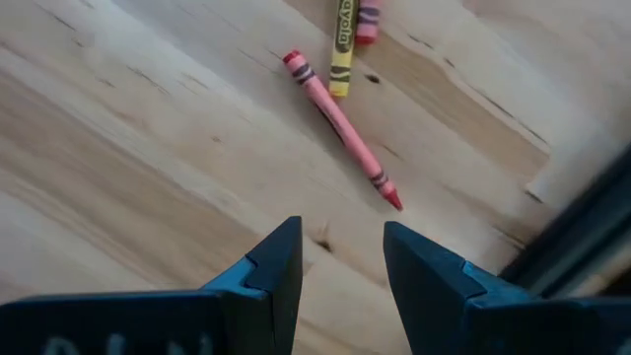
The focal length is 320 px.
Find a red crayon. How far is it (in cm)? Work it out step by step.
Position in the image: (297, 64)
Opposite edges: (289, 53), (400, 210)
Size in pixels = sqrt((400 - 289)^2 + (210 - 53)^2) = 192 px
Physical size ≈ 9.3 cm
Distance = focal length * physical size / size in pixels = 320 * 9.3 / 192 = 15.5 cm
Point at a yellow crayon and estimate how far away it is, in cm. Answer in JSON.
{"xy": [342, 40], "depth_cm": 13.9}
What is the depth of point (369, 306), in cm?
18.8
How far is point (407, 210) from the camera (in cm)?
16.9
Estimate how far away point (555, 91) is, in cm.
14.9
